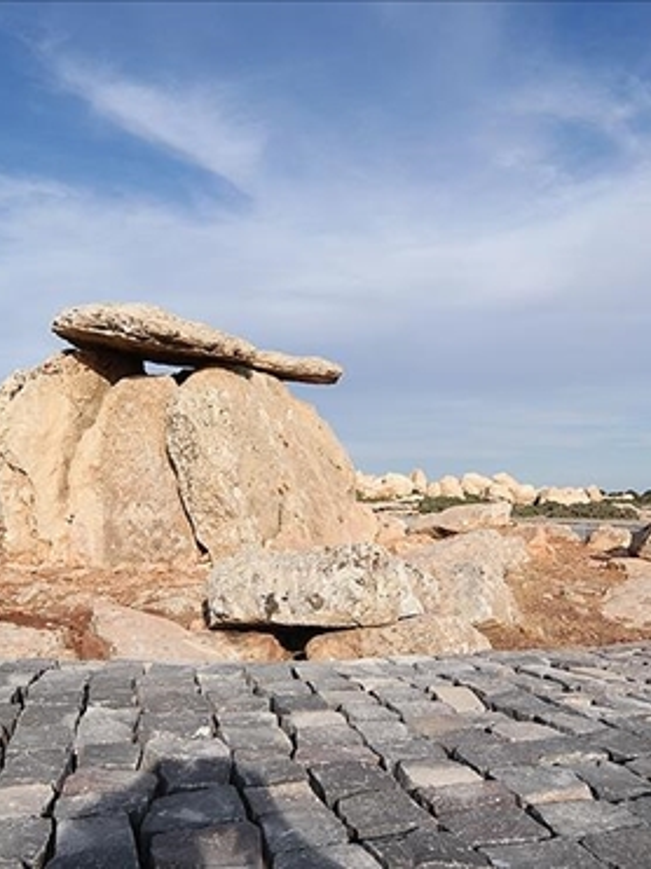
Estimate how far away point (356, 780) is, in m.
3.477
